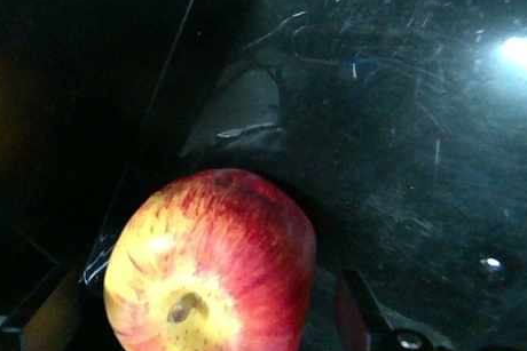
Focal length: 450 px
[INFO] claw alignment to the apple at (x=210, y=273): right 0 inches, up 1 inch
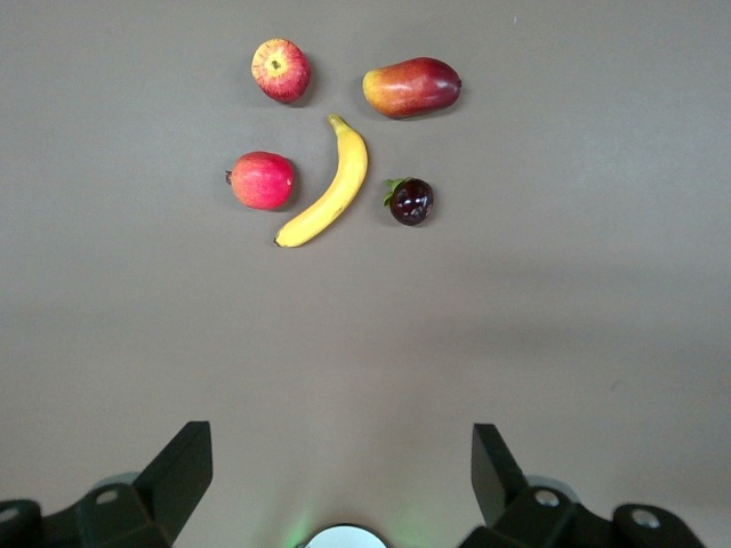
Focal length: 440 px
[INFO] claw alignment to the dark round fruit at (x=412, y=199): right 3 inches, up 5 inches
